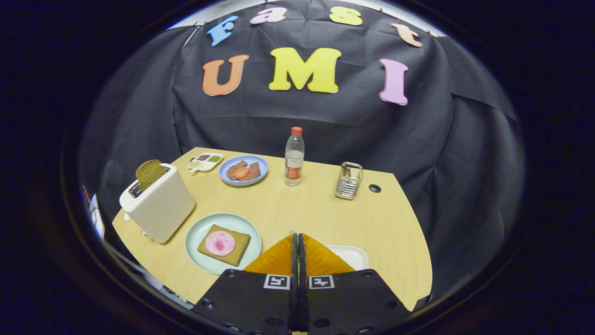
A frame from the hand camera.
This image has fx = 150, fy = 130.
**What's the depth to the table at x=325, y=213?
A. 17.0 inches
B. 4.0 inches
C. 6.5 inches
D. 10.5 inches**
A

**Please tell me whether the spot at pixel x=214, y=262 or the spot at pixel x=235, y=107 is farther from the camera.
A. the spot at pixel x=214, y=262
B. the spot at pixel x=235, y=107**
B

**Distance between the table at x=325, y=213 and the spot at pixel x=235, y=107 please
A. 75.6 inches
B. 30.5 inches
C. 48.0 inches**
B

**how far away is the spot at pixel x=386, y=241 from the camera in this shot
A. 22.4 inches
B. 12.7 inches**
B

